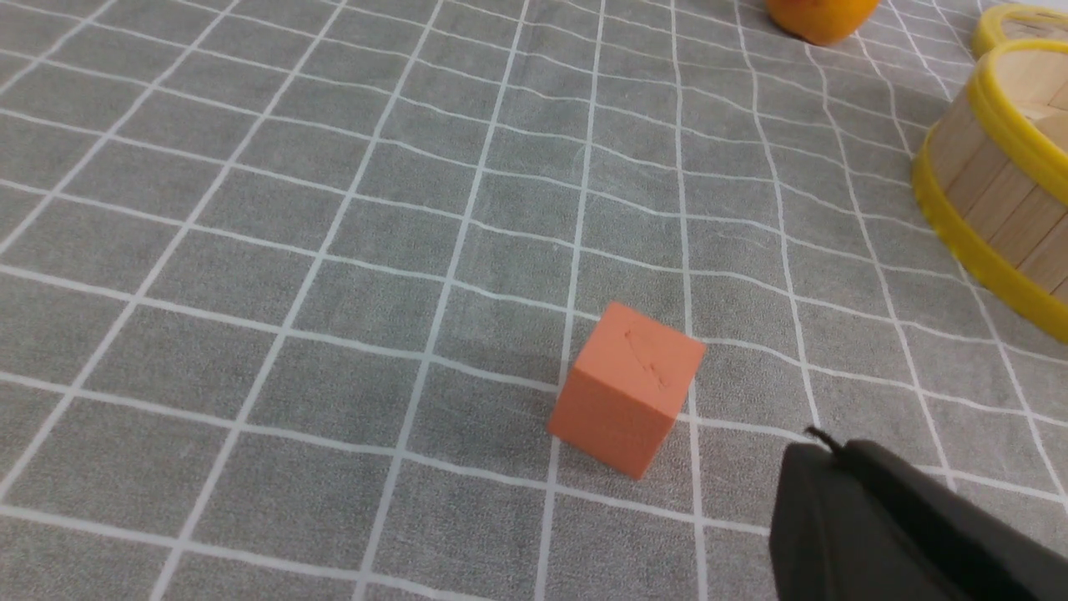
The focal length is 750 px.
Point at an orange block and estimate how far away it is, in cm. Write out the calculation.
Location: (629, 389)
Opposite edges: (592, 456), (659, 323)
Apparent size = sqrt((659 - 592)**2 + (456 - 323)**2) = 149 px
Actual size ~ 4.8 cm
Depth = focal length * actual size / apparent size = 750 * 4.8 / 149 = 24.2 cm
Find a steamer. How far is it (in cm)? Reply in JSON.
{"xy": [994, 176], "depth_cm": 35.9}
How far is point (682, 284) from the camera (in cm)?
32.1
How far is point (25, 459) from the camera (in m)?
0.201
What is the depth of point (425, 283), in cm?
28.4
